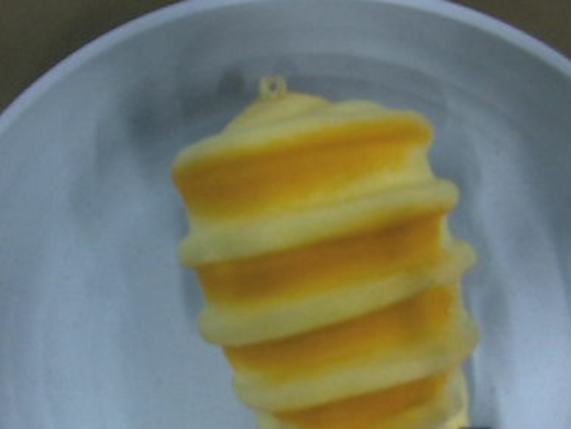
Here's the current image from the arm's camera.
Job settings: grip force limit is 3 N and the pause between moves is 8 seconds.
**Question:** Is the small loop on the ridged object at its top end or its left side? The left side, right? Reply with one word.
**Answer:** Top

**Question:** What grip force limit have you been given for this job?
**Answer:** 3 N

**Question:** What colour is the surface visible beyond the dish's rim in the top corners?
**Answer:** Brown

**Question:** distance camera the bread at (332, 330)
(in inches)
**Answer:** 5.5 inches.

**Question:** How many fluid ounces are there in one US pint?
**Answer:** 16 fluid ounces

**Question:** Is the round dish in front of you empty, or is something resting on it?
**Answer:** Something is resting on it

